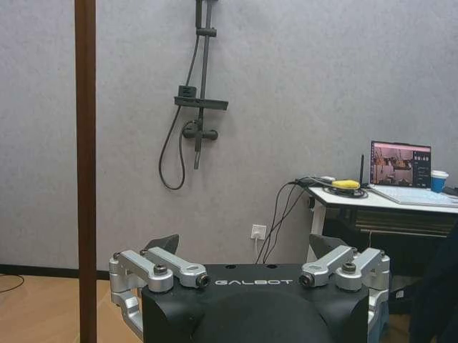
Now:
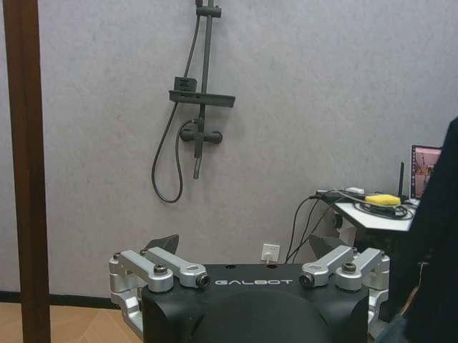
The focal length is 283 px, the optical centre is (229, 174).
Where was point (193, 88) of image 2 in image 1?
[194, 95]
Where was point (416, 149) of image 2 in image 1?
[375, 144]
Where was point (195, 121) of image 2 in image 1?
[195, 122]
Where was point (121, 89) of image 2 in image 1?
[133, 95]
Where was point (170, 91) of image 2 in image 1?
[175, 97]
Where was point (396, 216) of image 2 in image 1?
[354, 196]
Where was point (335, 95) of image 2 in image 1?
[311, 100]
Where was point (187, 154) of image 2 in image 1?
[189, 149]
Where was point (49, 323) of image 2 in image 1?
[95, 264]
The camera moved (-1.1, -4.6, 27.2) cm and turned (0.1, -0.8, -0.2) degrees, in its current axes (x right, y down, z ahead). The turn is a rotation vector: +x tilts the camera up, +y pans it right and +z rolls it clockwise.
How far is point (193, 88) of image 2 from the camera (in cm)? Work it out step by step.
Match in image 1: (194, 95)
Lens distortion: small
Corrected for the turn = (194, 95) rotated by (-0.1, 0.8, 0.2) degrees = (198, 96)
Disparity in y = 96 - 88 = 8 px, too small to triangulate
Depth ≈ 119.9 cm
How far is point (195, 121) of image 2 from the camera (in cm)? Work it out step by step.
Match in image 1: (195, 122)
Lens distortion: small
Corrected for the turn = (195, 122) rotated by (-0.1, 0.8, 0.2) degrees = (199, 122)
Disparity in x = 199 - 195 = 4 px, too small to triangulate
Depth ≈ 124.6 cm
